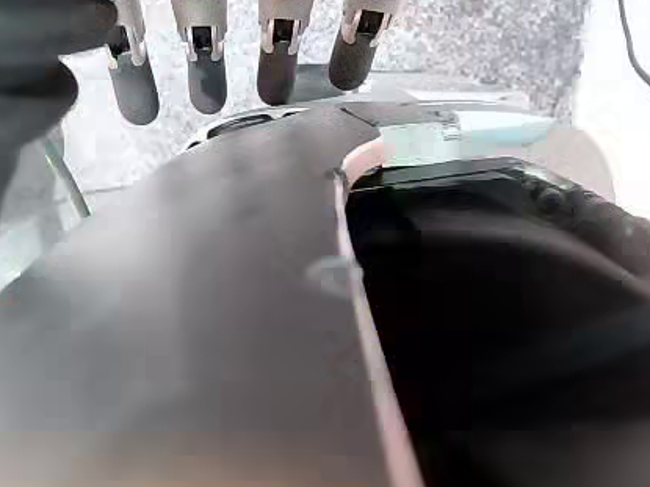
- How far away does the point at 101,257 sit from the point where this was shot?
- That's 0.064 meters.
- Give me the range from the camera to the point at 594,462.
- Its depth is about 0.075 meters.
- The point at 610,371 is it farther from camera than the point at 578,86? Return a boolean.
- False
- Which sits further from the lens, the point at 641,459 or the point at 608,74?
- That's the point at 608,74.
